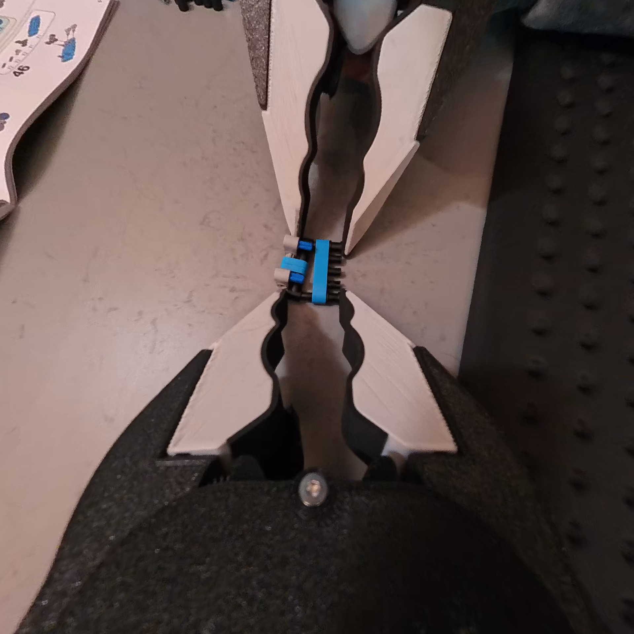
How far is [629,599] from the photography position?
0.108 m

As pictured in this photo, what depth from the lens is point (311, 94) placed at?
115mm

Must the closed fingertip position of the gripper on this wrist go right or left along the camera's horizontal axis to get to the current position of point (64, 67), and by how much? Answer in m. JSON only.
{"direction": "left", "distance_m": 0.176}

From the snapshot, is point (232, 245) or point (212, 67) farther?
point (212, 67)

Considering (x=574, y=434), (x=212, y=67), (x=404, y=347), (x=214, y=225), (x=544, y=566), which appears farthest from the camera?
(x=212, y=67)

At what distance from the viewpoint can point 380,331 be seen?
0.333ft

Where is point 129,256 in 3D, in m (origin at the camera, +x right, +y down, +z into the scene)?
(-0.113, -0.036, 0.160)

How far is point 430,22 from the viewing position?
0.330 feet

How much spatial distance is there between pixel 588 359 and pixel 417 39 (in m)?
0.161

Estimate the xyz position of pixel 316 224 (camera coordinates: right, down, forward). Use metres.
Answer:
(0.000, -0.058, 0.167)

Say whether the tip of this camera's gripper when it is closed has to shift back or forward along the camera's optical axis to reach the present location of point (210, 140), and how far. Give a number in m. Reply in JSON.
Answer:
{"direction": "forward", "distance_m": 0.027}

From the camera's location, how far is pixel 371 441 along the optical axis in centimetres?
7.0

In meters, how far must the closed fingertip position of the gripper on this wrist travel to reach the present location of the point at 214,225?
0.078

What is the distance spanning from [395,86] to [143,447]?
0.155 m

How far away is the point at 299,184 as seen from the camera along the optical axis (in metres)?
0.134

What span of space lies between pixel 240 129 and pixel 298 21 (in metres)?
0.091

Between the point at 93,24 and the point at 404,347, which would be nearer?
the point at 404,347

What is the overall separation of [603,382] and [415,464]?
0.437 ft

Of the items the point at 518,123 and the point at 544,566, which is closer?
the point at 544,566

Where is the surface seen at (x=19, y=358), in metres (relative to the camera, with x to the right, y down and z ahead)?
(-0.161, 0.023, 0.145)

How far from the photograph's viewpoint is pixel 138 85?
189 millimetres

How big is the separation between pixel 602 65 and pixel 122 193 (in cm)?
32.2

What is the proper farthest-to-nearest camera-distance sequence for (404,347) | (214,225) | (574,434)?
1. (214,225)
2. (574,434)
3. (404,347)

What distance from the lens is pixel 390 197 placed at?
172 millimetres

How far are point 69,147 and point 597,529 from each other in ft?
1.160

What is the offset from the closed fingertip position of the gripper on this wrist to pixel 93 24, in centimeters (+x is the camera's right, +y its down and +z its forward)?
(-16.5, -20.2, 4.4)

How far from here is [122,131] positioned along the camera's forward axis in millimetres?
179
